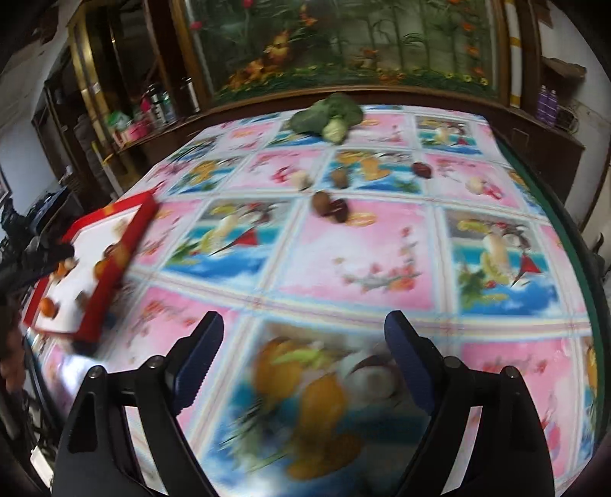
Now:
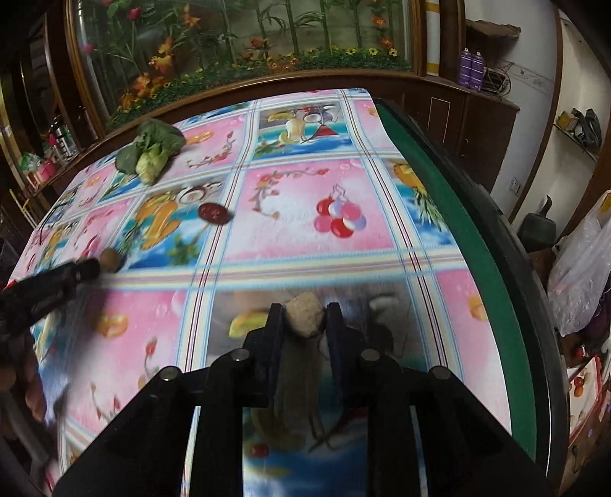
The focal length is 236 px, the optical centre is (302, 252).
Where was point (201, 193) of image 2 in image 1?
[395, 158]
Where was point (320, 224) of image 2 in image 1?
[484, 191]
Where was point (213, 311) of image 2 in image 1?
[445, 218]
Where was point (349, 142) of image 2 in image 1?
[480, 152]
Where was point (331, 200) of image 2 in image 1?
[485, 181]
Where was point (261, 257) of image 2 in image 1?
[461, 199]
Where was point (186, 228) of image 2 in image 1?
[399, 175]
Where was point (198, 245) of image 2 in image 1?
[416, 185]
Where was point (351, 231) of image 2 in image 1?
[500, 198]
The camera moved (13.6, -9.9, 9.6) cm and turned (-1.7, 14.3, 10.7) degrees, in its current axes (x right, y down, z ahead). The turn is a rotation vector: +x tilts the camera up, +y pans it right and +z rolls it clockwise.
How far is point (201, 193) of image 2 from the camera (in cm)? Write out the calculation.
In image 1: (395, 158)
Lens distortion: too large to triangulate
Estimated depth ≈ 22.5 cm
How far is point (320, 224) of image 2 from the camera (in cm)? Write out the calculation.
In image 1: (484, 191)
Lens distortion: too large to triangulate
Estimated depth ≈ 17.4 cm
